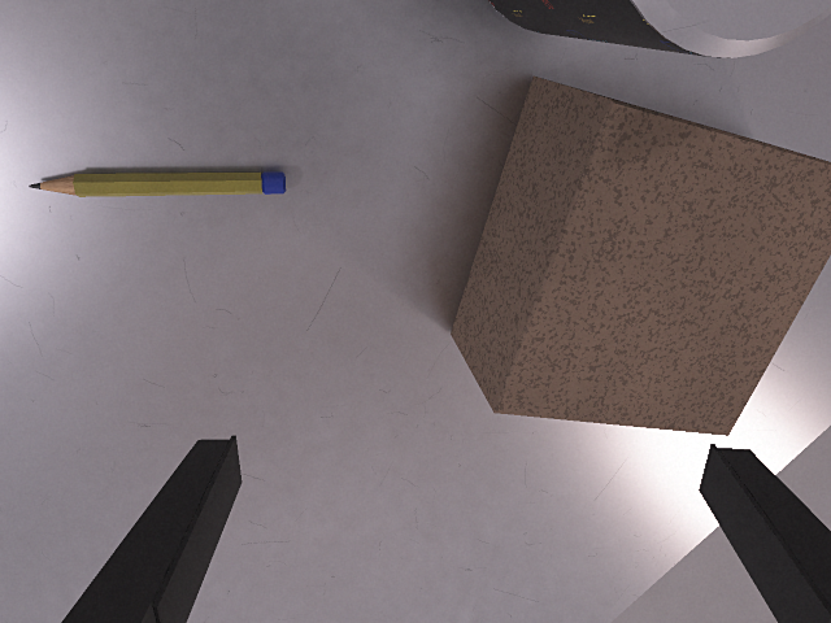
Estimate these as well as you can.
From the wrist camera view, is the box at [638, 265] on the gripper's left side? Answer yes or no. No
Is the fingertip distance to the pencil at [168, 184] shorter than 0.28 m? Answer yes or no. Yes
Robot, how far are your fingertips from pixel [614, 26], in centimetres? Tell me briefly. Right now, pixel [614, 26] is 12 cm from the gripper tips.
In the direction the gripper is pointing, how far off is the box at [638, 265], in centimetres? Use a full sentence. In the gripper's forward direction, the gap from the tips to the box at [638, 265] measures 12 cm.
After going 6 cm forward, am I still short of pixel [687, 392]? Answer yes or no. Yes
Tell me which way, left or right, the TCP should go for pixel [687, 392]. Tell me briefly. To reach pixel [687, 392], the hand has to go right.
